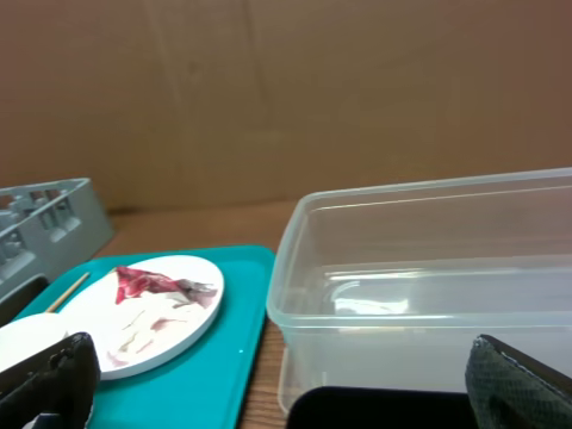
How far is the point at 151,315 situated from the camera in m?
0.420

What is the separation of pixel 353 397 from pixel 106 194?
63.7cm

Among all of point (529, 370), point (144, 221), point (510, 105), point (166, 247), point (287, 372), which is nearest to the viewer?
point (529, 370)

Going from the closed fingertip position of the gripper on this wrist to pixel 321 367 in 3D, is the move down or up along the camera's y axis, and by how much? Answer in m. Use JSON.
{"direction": "down", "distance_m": 0.068}

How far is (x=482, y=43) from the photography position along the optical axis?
0.489 metres

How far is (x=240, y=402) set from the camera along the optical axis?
0.294m

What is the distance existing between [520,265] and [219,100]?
455 mm

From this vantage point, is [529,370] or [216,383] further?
[216,383]

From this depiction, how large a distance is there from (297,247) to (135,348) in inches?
7.72

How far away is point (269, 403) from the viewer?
30.0 centimetres

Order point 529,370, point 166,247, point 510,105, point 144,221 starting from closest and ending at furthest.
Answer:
point 529,370
point 510,105
point 166,247
point 144,221

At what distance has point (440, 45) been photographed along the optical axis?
0.500 m

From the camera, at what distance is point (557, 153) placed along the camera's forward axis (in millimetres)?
532

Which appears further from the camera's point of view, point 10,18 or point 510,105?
point 10,18

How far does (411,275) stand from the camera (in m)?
0.401

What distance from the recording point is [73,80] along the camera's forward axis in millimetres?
632

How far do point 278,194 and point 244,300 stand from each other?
0.870 ft

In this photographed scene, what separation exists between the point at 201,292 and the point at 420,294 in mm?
224

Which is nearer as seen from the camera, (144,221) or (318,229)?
(318,229)

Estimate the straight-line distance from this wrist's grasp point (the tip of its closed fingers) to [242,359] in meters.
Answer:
0.268

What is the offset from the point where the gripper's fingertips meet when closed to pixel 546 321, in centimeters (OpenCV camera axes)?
(14.1, 2.3, 11.2)

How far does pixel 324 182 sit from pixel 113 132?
37.4cm

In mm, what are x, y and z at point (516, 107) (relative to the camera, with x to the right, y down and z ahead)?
(307, -142, 515)

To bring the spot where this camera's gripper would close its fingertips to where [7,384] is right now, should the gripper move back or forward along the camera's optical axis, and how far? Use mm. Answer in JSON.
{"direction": "back", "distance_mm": 29}

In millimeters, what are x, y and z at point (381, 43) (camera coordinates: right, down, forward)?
(127, -227, 513)

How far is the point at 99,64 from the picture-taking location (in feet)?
1.998

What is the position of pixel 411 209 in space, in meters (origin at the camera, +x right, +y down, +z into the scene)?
(0.122, -0.005, 0.376)
